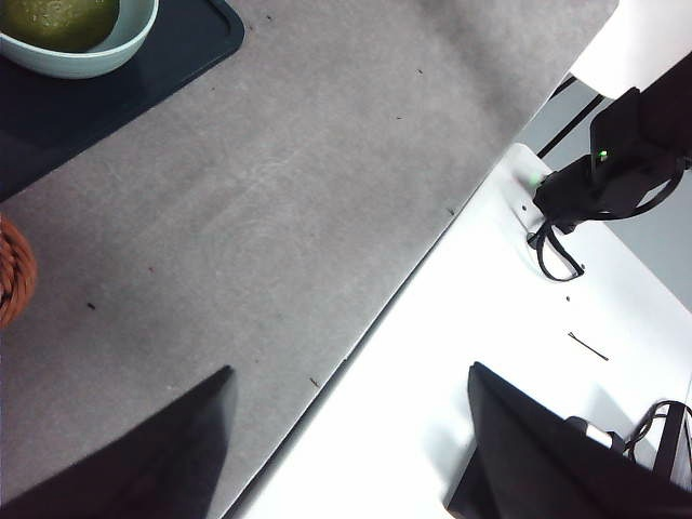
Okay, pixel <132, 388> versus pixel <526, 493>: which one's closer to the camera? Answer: pixel <526, 493>
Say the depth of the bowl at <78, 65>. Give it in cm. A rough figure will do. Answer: 32 centimeters
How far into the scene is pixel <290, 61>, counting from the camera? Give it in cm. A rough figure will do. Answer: 45 centimeters
